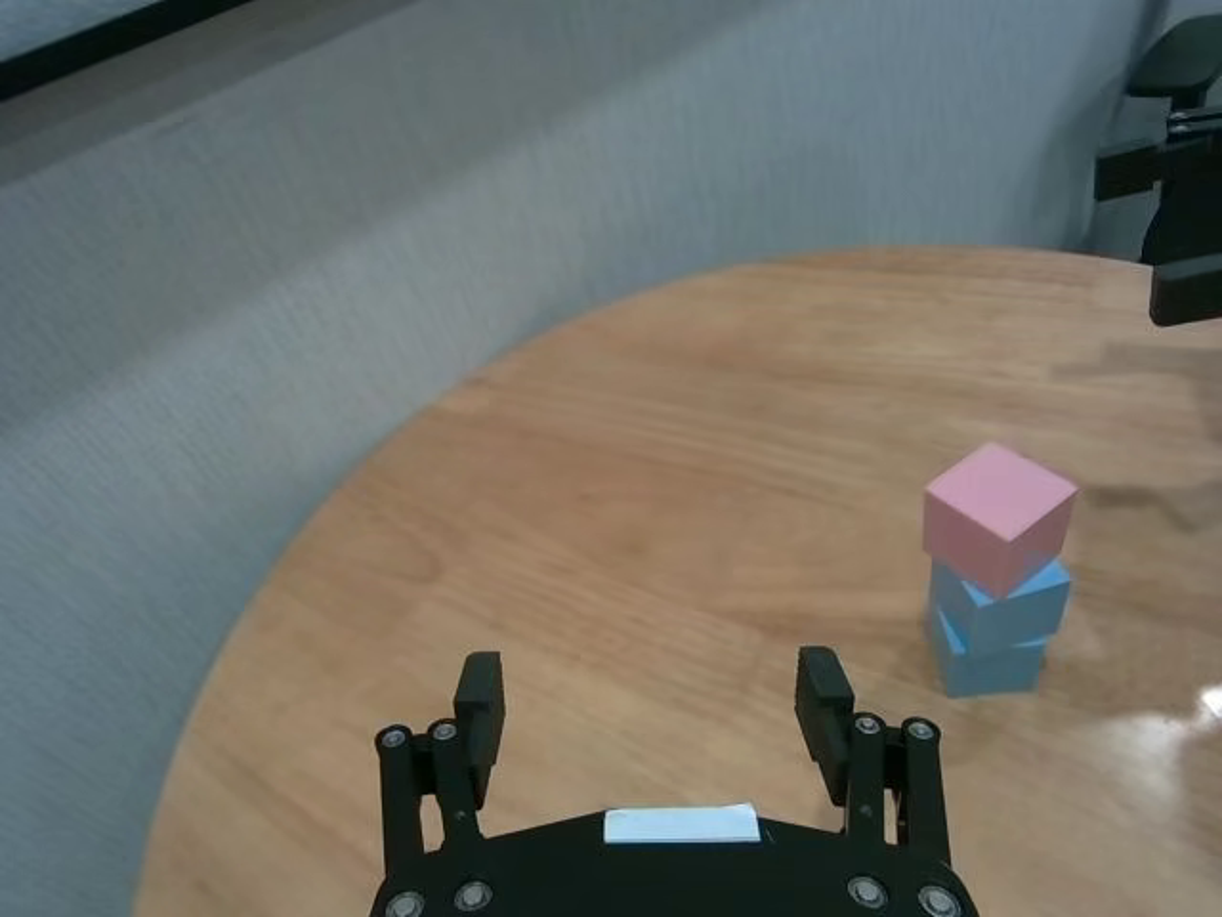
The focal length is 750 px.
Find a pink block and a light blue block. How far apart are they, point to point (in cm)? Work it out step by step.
Pink block: at (999, 511), depth ≈ 21.9 cm
Light blue block: at (990, 625), depth ≈ 24.1 cm
Offset across the image ≈ 3.9 cm
Depth offset = 24.1 - 21.9 = 2.2 cm
Straight-line distance = √(offset across the image² + depth offset²) = √(3.9² + 2.2²) = 4.5 cm
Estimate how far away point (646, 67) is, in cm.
51.1
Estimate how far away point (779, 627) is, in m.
0.312
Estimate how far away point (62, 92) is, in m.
0.311
